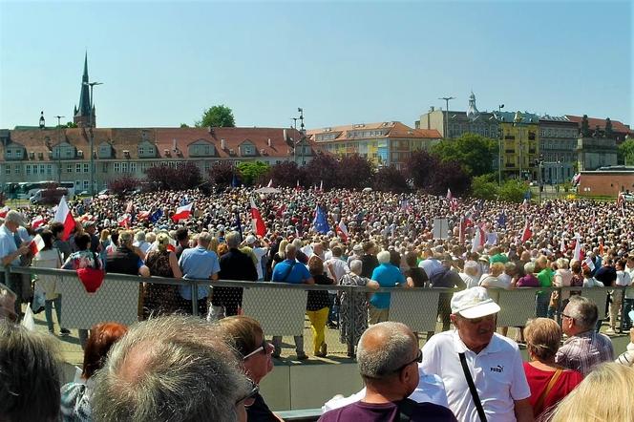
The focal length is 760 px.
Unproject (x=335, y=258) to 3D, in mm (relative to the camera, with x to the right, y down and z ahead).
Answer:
(315, 801, 12805)

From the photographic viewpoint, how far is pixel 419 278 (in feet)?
36.7

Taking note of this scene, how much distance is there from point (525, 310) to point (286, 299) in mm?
3690

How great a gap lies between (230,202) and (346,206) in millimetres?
6566

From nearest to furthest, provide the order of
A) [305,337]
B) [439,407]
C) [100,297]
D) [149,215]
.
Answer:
[439,407] → [100,297] → [305,337] → [149,215]

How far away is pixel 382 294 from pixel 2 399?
7504mm

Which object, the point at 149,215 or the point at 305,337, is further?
the point at 149,215

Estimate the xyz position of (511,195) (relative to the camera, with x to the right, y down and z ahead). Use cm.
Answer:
(1941, -157, 7550)

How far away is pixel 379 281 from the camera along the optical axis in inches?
398

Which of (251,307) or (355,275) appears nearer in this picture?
(251,307)

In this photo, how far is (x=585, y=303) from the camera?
211 inches

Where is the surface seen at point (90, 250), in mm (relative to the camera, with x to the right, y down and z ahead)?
(-2742, 479, 9141)

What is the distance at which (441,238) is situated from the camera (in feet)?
79.1

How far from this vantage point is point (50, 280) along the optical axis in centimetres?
786

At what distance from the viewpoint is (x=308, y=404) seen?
8.55m

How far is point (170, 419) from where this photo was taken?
6.11 feet

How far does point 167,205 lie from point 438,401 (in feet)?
121

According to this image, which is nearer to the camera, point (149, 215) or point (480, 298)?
point (480, 298)

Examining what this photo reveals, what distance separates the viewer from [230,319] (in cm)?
374

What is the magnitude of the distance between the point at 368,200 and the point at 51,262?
39.9 metres

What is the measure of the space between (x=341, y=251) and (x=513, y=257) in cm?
598

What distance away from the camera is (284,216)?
3581cm

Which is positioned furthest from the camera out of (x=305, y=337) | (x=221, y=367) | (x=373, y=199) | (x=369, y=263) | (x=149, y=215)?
(x=373, y=199)
